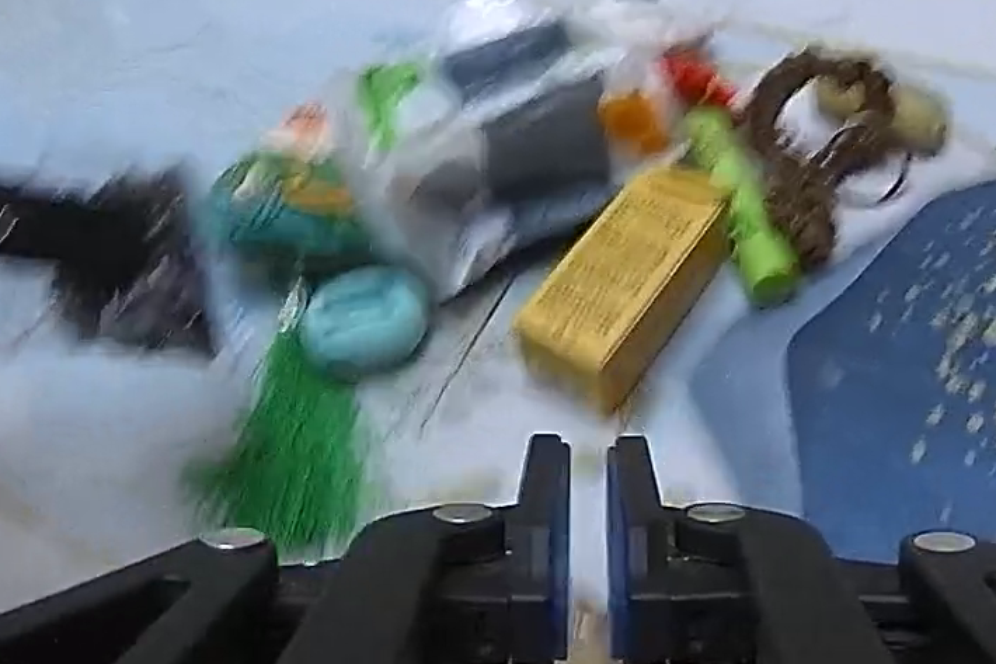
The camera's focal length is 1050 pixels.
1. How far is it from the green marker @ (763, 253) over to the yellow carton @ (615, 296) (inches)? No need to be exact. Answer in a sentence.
The distance separating the green marker @ (763, 253) and the yellow carton @ (615, 296) is roughly 2 inches.
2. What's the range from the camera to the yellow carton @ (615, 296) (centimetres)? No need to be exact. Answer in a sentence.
Relative to the camera, the yellow carton @ (615, 296) sits at a depth of 31 centimetres.
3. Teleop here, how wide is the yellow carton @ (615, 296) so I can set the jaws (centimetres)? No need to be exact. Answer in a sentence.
Side to side, the width of the yellow carton @ (615, 296) is about 4 centimetres.
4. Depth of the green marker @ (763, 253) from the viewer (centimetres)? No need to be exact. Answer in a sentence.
The estimated depth of the green marker @ (763, 253) from the camera is 33 centimetres.
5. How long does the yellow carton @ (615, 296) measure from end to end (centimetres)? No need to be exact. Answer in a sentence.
The length of the yellow carton @ (615, 296) is about 8 centimetres.
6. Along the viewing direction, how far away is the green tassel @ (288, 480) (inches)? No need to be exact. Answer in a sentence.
In this image, the depth of the green tassel @ (288, 480) is roughly 12 inches.
